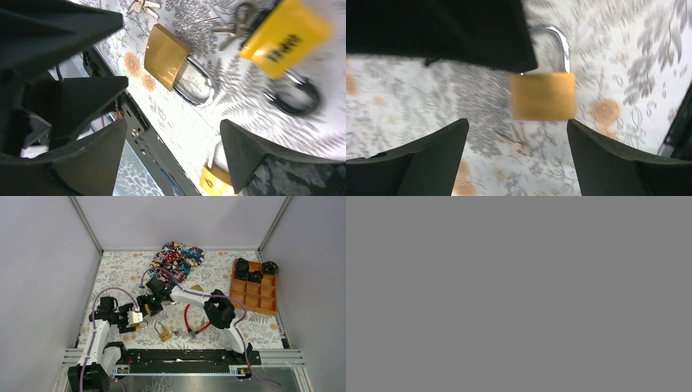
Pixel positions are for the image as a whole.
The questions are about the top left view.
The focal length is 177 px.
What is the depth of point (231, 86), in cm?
18.0
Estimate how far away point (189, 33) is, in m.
0.186
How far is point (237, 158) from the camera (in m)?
0.111
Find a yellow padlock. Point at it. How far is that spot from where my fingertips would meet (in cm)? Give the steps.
Where the fingertips would meet: pixel (173, 121), depth: about 14.9 cm
Yellow padlock: pixel (285, 37), depth: about 11.0 cm
Ahead = object depth - fingertip depth = 11.0 - 14.9 = -3.9 cm
Right of the fingertips: about 7.1 cm
Down from the fingertips: about -5.8 cm
Straight-line distance = sqrt(ahead^2 + right^2 + down^2) = sqrt((-3.9)^2 + 7.1^2 + (-5.8)^2) = 10.0 cm
